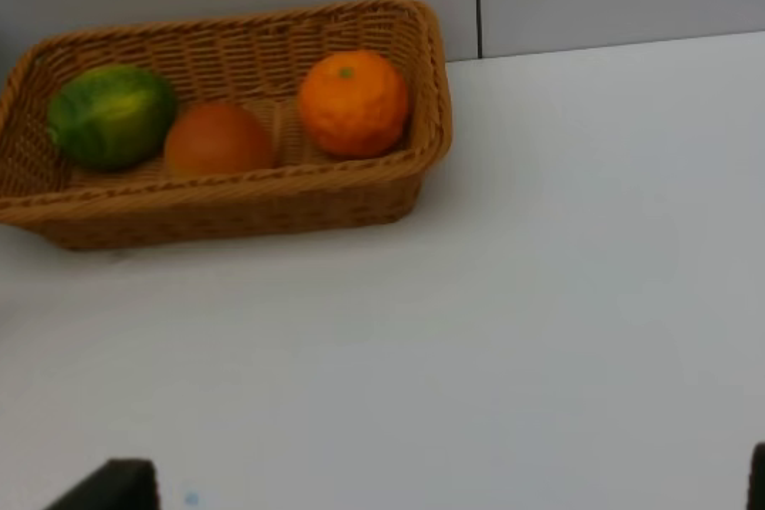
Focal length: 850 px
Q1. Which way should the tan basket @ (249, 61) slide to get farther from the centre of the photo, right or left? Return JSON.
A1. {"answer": "left"}

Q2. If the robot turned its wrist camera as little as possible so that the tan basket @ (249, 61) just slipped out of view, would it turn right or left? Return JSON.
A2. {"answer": "right"}

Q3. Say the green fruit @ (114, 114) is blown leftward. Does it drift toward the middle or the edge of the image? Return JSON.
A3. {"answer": "the edge"}

